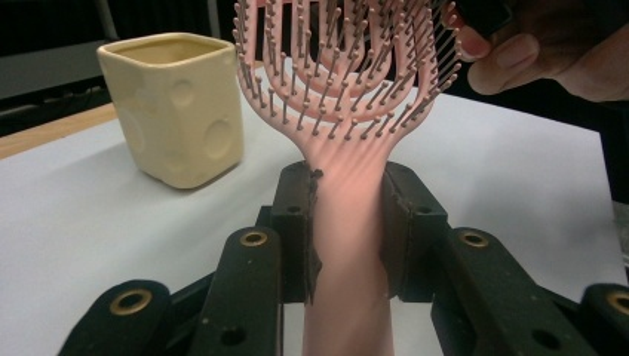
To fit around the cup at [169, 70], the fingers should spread 3.8 in.
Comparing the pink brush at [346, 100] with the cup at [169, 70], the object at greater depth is the cup.
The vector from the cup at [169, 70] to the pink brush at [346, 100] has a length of 6.6 in.
